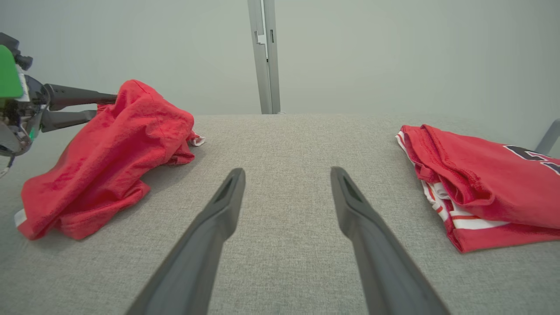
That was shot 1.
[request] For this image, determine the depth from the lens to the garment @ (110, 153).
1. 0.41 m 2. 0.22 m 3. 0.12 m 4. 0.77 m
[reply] 2
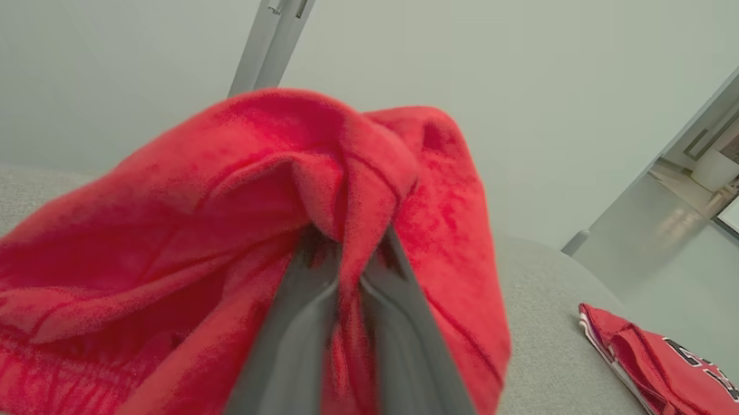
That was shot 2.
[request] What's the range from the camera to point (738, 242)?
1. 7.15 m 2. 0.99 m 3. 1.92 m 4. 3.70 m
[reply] 4
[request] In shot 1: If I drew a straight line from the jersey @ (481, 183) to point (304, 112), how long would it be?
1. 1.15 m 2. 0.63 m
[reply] 2
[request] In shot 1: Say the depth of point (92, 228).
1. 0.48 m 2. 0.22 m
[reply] 2
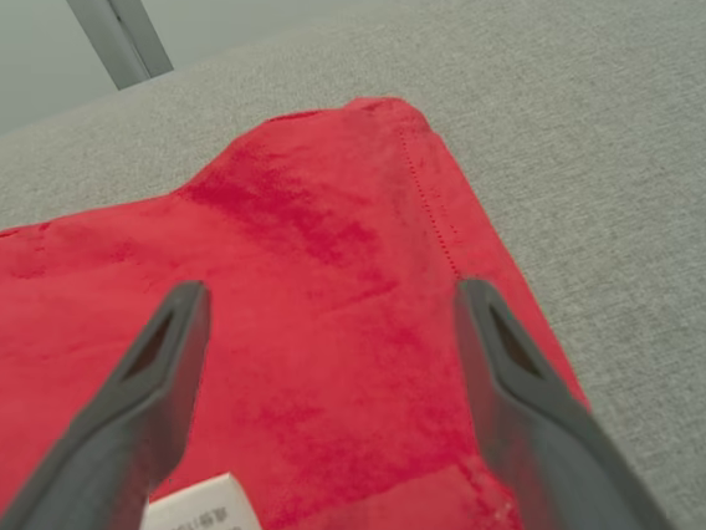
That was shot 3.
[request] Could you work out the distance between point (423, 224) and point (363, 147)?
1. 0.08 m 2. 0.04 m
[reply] 2
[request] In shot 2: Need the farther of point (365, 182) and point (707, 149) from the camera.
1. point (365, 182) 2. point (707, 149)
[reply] 2
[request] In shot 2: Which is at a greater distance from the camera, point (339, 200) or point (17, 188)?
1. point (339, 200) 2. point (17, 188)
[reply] 2
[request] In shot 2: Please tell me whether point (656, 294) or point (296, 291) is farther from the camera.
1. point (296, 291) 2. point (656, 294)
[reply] 2
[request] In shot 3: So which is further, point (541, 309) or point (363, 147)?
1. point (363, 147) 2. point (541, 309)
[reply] 1
